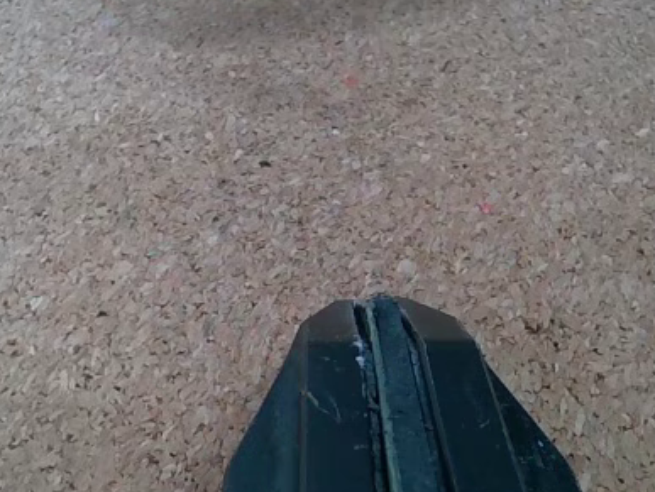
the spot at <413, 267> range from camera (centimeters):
11.7
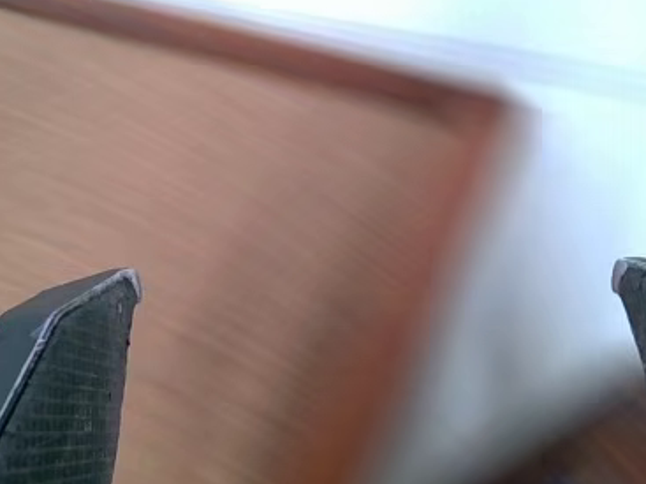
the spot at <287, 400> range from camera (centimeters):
18.7
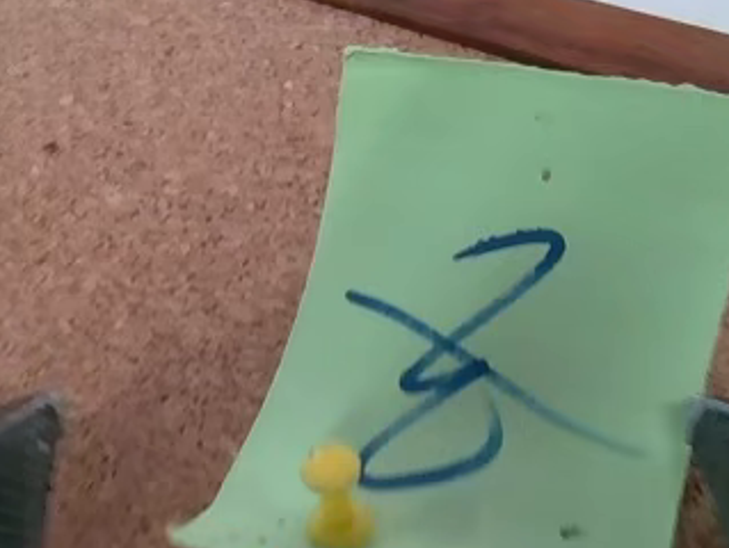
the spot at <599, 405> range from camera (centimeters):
11.6
